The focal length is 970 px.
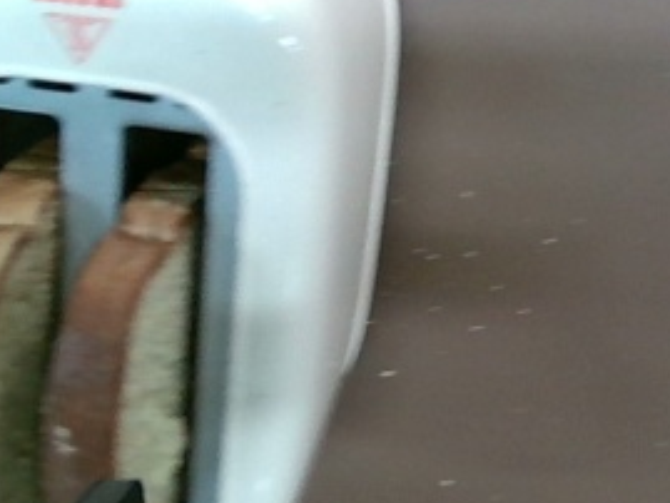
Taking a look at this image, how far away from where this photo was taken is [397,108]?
0.425 meters

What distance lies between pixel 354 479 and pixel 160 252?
257mm

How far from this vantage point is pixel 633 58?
1.312ft

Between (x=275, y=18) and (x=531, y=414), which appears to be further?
(x=531, y=414)

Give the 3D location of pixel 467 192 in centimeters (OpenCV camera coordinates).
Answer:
(5.9, -2.6, 43.2)

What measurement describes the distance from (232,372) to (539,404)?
216mm

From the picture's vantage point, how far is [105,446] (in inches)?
10.18

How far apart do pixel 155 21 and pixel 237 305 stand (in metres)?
0.082

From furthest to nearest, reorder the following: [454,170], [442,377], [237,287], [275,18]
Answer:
1. [442,377]
2. [454,170]
3. [237,287]
4. [275,18]

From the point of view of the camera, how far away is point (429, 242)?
44.3 cm

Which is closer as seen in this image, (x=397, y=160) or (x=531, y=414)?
(x=397, y=160)

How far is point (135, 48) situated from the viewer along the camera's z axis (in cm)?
26.3

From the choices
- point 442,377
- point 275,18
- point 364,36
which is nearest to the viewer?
point 275,18

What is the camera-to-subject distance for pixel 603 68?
40.3 centimetres

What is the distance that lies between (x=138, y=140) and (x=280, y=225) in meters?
0.049

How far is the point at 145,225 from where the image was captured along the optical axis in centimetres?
27.7

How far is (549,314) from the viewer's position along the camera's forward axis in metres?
0.447

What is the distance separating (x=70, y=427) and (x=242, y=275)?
0.058 meters

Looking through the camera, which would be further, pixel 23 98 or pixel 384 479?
pixel 384 479

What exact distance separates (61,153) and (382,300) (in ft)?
0.632

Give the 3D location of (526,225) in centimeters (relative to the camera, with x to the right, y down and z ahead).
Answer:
(8.7, -1.2, 43.4)

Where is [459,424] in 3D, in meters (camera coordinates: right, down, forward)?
(0.061, 0.083, 0.473)

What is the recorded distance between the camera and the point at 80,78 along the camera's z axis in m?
0.269
